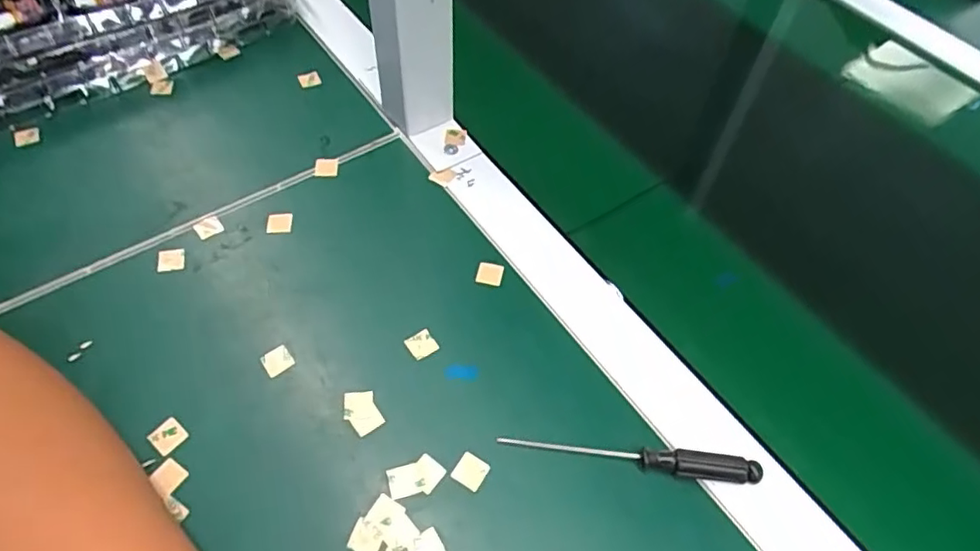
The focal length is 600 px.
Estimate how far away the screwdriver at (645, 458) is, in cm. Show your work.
Edges: (496, 442), (762, 472)
True size across the view ≈ 13.9 cm
Apparent size = √((762 - 496)² + (472 - 442)²) = 268 px
Distance from the camera = focal length · true size / apparent size = 600 · 13.9 / 268 = 31.1 cm
